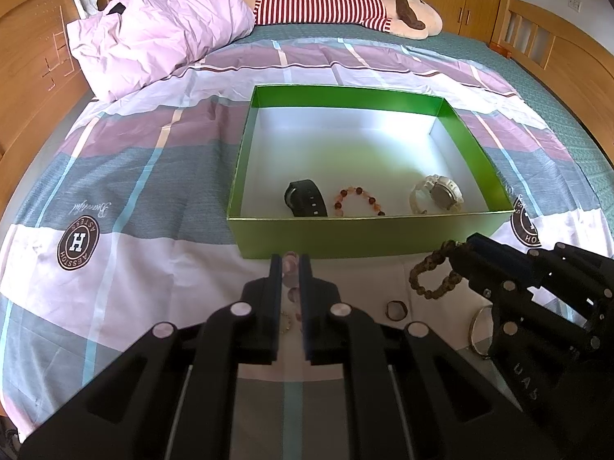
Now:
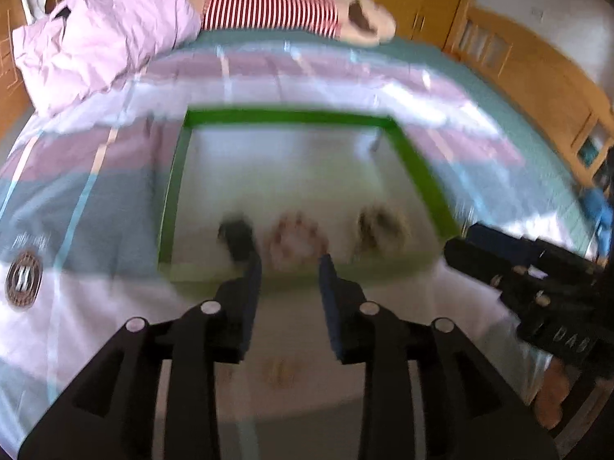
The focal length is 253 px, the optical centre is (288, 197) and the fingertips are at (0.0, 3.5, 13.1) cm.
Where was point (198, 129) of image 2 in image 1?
[264, 108]
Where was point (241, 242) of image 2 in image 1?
[307, 200]
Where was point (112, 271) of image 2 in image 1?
[175, 230]
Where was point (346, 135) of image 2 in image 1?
[401, 118]
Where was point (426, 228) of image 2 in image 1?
[479, 202]
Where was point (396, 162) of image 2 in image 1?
[449, 144]
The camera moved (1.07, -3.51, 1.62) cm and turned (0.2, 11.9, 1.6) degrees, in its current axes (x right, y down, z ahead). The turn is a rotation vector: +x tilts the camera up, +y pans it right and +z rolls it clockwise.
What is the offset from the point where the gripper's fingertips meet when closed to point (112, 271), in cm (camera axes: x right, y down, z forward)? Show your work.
Match in image 1: (175, 230)
Lens distortion: too large to triangulate
Depth by eye ≈ 20.5 cm
Right of the camera ≈ -18.0 cm
Down from the camera ≈ 7.7 cm
Offset = (right, down, depth) - fingertips = (-18.0, 7.7, 20.5) - (0.0, 3.5, 13.1) = (-18.0, 4.2, 7.4) cm
If I closed now, would that point be between the fingertips? no
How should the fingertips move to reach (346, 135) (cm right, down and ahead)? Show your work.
Match in image 1: (401, 118)
Lens distortion: too large to triangulate
Depth by eye ≈ 34.0 cm
Right of the camera ≈ 8.1 cm
Down from the camera ≈ -8.6 cm
Offset = (right, down, depth) - fingertips = (8.1, -8.6, 34.0) - (0.0, 3.5, 13.1) = (8.1, -12.1, 20.9) cm
If I closed now, would that point be between the fingertips? no
